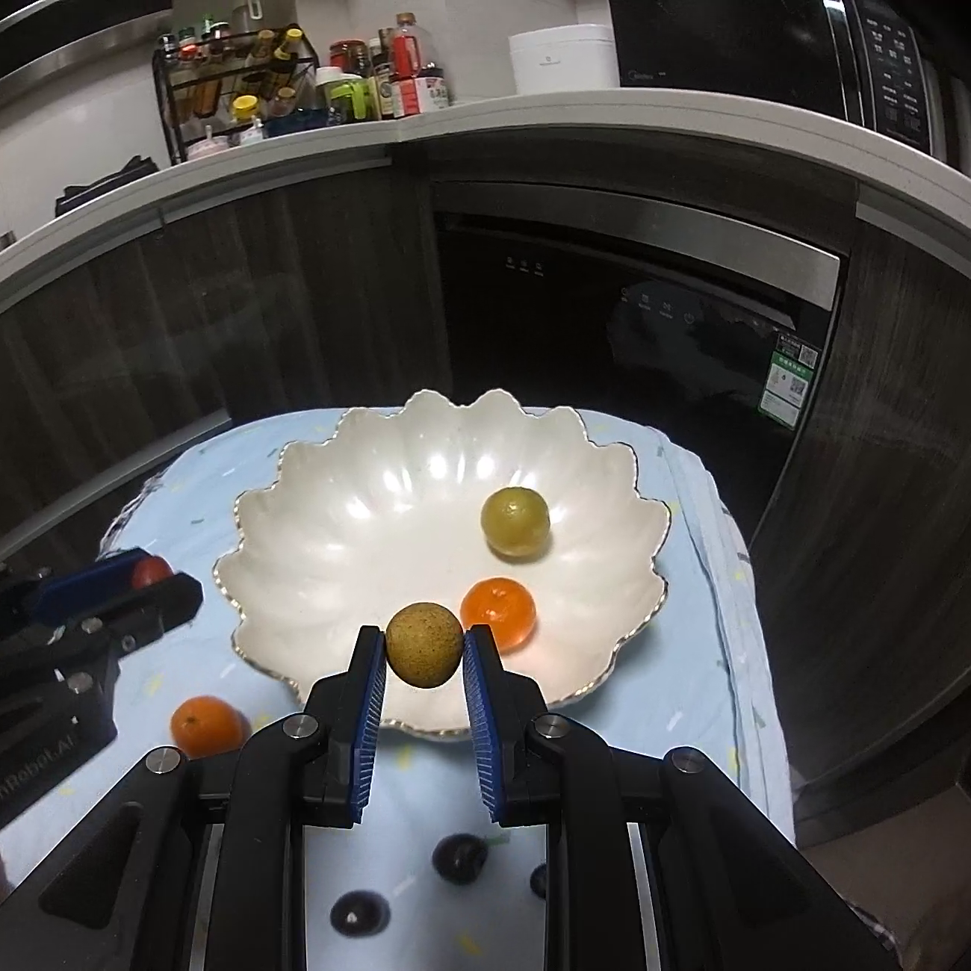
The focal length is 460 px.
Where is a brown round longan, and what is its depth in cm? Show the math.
Location: (423, 644)
Opposite edges: (424, 602), (424, 689)
Apparent size = 689 − 602 = 87 px
Real size ≈ 2.3 cm
Distance from the camera = focal length × real size ÷ apparent size = 460 × 2.3 ÷ 87 = 12.2 cm
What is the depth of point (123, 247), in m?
0.439
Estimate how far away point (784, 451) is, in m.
0.342
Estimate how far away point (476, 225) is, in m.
0.562
